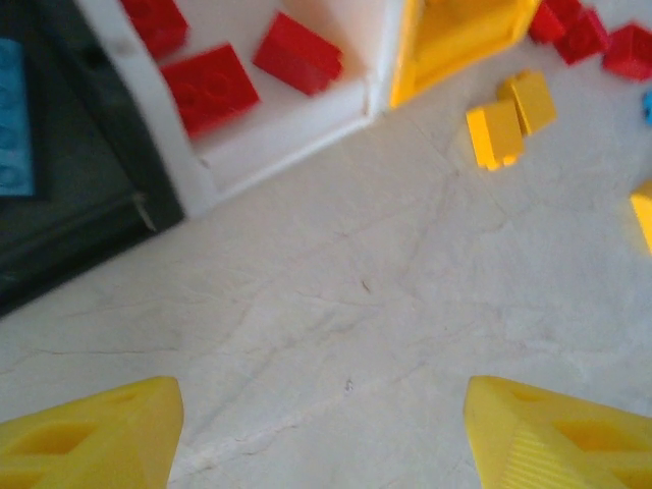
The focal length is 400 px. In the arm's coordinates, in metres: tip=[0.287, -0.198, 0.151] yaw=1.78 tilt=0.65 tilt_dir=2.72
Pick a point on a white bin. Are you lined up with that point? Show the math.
White bin: at (295, 122)
Where the gripper would land if lowered straight down: (221, 324)
Error right in the image ≈ 0.025 m
Error up in the image ≈ 0.098 m
Image right, in the arm's axes = (cos(yaw), sin(yaw)) = (cos(1.78), sin(1.78)) = (-0.208, 0.978)
Image up, in the arm's axes = (-sin(yaw), cos(yaw)) = (-0.978, -0.208)
Move = error right × image right + error up × image up = 0.025 × (-0.208, 0.978) + 0.098 × (-0.978, -0.208) = (-0.101, 0.004) m
Target = tip + move = (0.287, -0.198) + (-0.101, 0.004) = (0.186, -0.194) m
Distance to move = √((-0.101)² + 0.004²) = 0.101 m
Lined up (within 0.02 m)? 0.101 ≥ 0.02, so no
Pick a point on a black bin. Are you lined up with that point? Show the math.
Black bin: at (71, 204)
Where the gripper would land if lowered straight down: (221, 324)
Error right in the image ≈ -0.071 m
Error up in the image ≈ 0.061 m
Image right, in the arm's axes = (cos(yaw), sin(yaw)) = (cos(1.78), sin(1.78)) = (-0.208, 0.978)
Image up, in the arm's axes = (-sin(yaw), cos(yaw)) = (-0.978, -0.208)
Move = error right × image right + error up × image up = -0.071 × (-0.208, 0.978) + 0.061 × (-0.978, -0.208) = (-0.045, -0.082) m
Target = tip + move = (0.287, -0.198) + (-0.045, -0.082) = (0.242, -0.280) m
Distance to move = √((-0.045)² + (-0.082)²) = 0.094 m
Lined up (within 0.02 m)? 0.094 ≥ 0.02, so no
